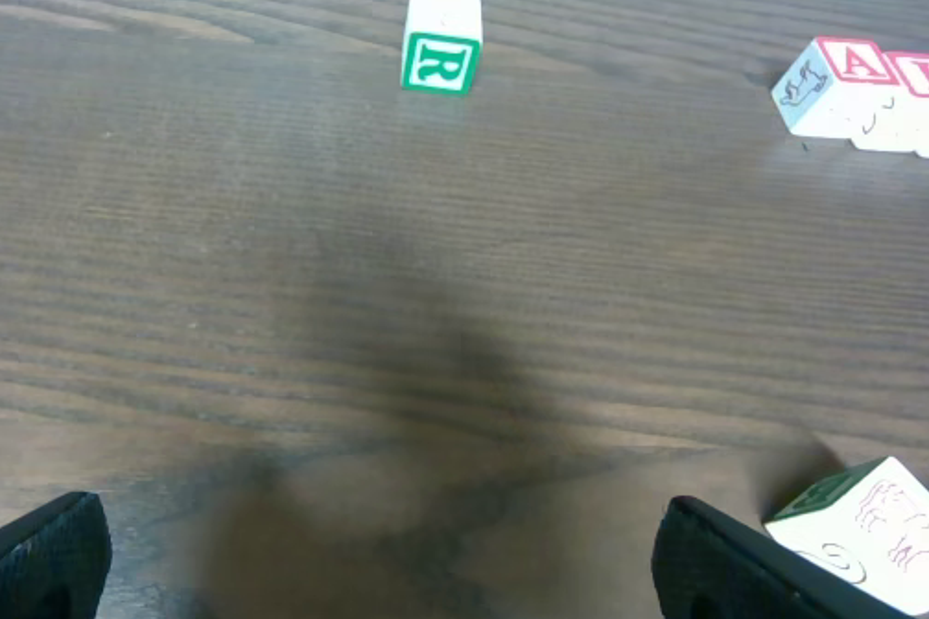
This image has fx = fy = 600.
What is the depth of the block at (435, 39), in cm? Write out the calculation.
Real span ≈ 3.1 cm
Opposite edges: (404, 36), (479, 45)
Apparent span = √((479 − 404)² + (45 − 36)²) = 76 px
Distance = focal length × real span / apparent span = 600 × 3.1 / 76 = 24.5 cm
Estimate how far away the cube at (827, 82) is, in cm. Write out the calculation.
Real span ≈ 4.0 cm
Opposite edges: (801, 54), (863, 119)
Apparent span = √((863 − 801)² + (119 − 54)²) = 90 px
Distance = focal length × real span / apparent span = 600 × 4.0 / 90 = 26.7 cm
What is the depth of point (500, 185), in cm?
24.3
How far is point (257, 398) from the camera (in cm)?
19.0
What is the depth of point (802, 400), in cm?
20.7
